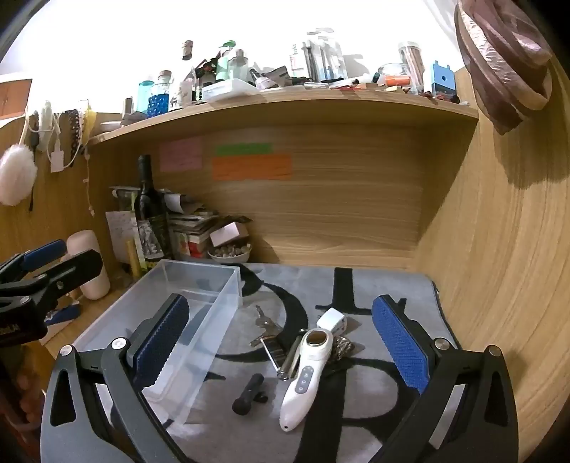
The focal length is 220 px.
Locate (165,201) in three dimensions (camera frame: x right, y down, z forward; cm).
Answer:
(-25.8, -8.2, 44.7)

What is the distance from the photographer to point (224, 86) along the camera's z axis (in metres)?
0.235

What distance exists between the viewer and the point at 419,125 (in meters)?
0.332

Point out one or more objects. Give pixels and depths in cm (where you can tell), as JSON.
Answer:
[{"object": "braided cord", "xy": [344, 347]}, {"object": "grey mat", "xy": [374, 285], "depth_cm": 41.6}, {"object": "small white box", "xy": [331, 319], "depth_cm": 30.3}, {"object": "metal rod", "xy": [290, 358], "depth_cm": 25.1}]

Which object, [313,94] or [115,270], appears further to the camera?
[115,270]

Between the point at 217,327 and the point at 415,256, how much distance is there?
47.5 centimetres

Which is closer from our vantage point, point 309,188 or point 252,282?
point 252,282

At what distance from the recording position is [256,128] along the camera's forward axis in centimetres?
47.3

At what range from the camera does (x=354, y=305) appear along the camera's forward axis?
0.375 m

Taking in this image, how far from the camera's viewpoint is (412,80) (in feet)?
0.881

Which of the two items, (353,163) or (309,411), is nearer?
(309,411)

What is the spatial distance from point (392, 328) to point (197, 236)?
0.467 meters

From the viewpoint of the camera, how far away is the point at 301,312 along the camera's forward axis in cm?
36.8

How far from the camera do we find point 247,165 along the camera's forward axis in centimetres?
51.1

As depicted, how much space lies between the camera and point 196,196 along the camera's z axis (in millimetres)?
568

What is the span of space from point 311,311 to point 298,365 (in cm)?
13.5

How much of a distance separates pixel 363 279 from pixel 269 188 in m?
0.300

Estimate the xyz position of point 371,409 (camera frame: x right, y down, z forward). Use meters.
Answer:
(0.106, 0.199, 0.179)
